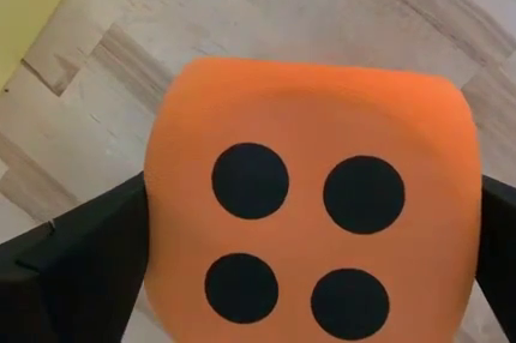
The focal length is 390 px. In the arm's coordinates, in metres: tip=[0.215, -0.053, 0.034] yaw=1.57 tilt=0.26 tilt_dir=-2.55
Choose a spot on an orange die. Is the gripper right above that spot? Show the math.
Orange die: pixel (313, 235)
Going straight down, the gripper lands at: (311, 193)
Gap right in the image: about 0.002 m
Gap up in the image: about -0.002 m
Image right, in the arm's axes = (cos(yaw), sin(yaw)) = (cos(1.57), sin(1.57)) = (0.001, 1.000)
Image up, in the arm's axes = (-sin(yaw), cos(yaw)) = (-1.000, 0.001)
Move = gap right * image right + gap up * image up = 0.002 * (0.001, 1.000) + (-0.002) * (-1.000, 0.001) = (0.002, 0.002) m
Target = tip + move = (0.215, -0.053) + (0.002, 0.002) = (0.217, -0.051) m
Distance to move = sqrt(0.002^2 + 0.002^2) = 0.003 m
Lined up (within 0.02 m)? 0.003 < 0.02, so yes
